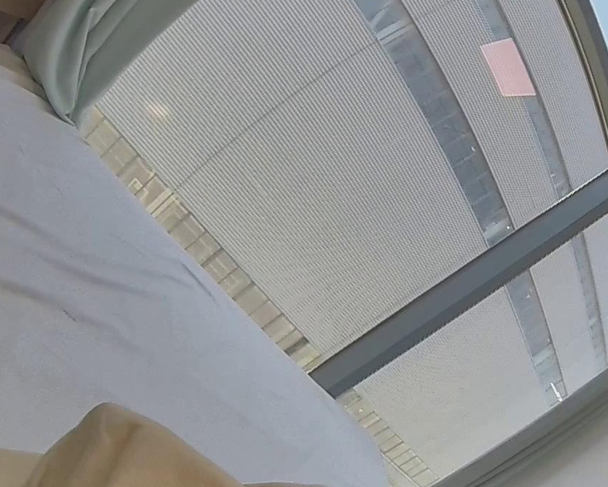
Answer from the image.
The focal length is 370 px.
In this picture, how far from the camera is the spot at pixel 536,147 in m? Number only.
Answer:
1.34
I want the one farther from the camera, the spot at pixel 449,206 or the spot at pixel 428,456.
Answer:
spot at pixel 428,456
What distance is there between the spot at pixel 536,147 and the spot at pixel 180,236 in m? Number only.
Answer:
1.36
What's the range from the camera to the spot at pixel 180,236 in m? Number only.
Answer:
1.28
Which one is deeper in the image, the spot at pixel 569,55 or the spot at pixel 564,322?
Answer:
spot at pixel 564,322
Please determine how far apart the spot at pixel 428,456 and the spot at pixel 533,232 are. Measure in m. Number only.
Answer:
1.22
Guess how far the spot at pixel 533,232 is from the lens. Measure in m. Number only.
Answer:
1.39
